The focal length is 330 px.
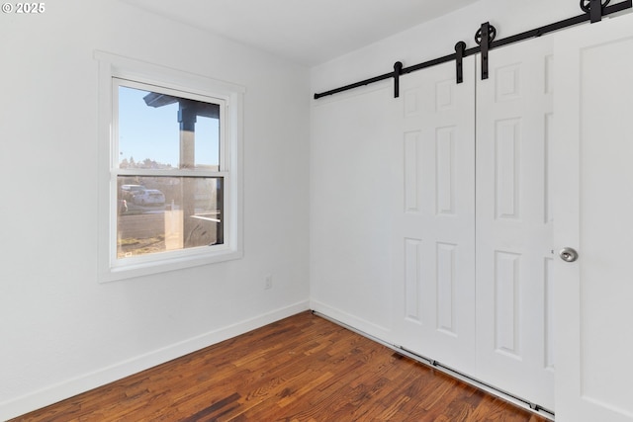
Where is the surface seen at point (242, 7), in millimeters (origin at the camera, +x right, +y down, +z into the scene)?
(-495, -1368, 2221)

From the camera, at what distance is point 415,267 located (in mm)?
2455

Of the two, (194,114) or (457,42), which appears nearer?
(457,42)

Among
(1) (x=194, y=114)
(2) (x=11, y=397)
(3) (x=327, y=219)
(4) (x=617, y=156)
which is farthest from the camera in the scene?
(3) (x=327, y=219)

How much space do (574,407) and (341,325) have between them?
175cm

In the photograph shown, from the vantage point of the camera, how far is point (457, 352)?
7.30ft

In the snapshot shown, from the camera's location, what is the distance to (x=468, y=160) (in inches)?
84.5

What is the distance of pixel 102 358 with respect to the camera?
2.13m

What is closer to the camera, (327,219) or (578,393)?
(578,393)

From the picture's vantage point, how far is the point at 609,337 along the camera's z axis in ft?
5.07

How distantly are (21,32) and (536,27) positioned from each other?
9.50 ft

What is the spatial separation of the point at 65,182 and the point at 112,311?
874 mm

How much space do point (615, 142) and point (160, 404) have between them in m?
2.73

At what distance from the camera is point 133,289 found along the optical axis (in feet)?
7.47

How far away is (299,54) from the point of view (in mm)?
3008

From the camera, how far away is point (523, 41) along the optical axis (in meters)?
1.92

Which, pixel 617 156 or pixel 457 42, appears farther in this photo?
pixel 457 42

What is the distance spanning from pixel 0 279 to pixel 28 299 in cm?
18

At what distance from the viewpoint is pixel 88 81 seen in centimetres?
205

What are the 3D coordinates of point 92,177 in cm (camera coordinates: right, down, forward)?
(-141, -21, 207)

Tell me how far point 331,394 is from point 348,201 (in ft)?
5.18

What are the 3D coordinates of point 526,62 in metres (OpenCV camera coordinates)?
(1.20, -0.85, 1.89)

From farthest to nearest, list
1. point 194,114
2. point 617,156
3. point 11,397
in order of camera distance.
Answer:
point 194,114 → point 11,397 → point 617,156
